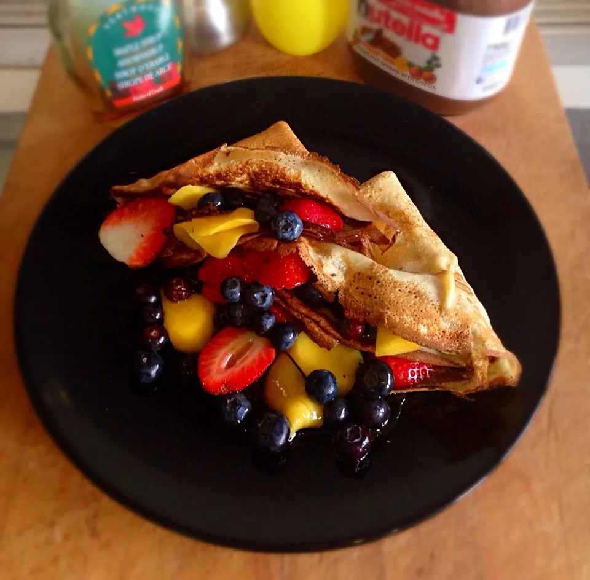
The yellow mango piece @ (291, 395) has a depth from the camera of 41.3 centimetres.
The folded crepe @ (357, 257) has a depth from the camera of 43.9 centimetres.
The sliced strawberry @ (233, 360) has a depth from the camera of 42.1 centimetres.
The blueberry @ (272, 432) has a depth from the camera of 39.5 centimetres.
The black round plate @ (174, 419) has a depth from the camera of 41.1 centimetres.
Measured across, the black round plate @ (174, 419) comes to 26.0 centimetres.
